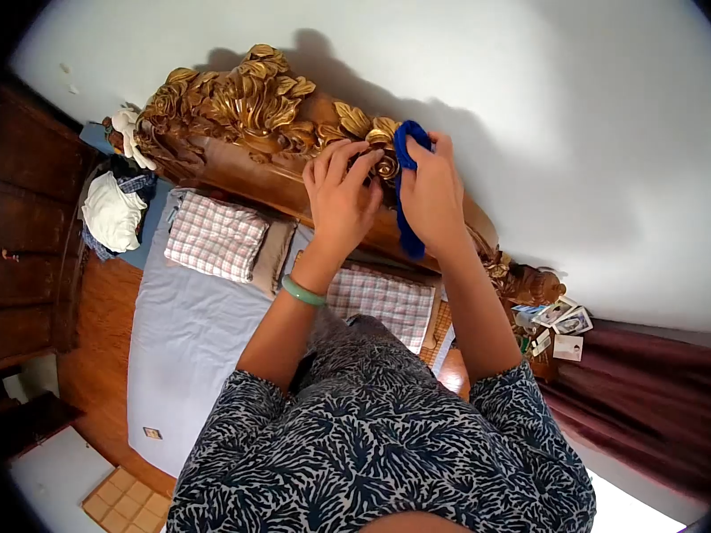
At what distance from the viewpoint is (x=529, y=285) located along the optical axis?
2.905ft

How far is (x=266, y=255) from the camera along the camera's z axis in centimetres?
120.5

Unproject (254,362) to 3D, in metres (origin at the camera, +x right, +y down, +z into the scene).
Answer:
(-0.138, 0.130, 0.336)

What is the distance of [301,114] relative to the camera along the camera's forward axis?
306 mm

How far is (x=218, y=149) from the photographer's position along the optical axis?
1.101 meters

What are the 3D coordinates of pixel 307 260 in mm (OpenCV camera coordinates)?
(-60, -7, 337)

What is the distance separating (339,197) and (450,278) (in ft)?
0.509

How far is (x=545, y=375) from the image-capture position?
1.269 meters

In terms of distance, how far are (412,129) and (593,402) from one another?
173.1 centimetres

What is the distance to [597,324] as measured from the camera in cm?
122.2

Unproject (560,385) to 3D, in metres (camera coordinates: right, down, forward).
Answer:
(1.228, 0.727, 1.183)

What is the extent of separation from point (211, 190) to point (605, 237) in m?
1.833

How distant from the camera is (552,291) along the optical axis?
2.560 ft

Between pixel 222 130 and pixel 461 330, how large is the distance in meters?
0.525

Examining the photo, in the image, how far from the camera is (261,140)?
36.3 centimetres

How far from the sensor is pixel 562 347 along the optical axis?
1.185 meters
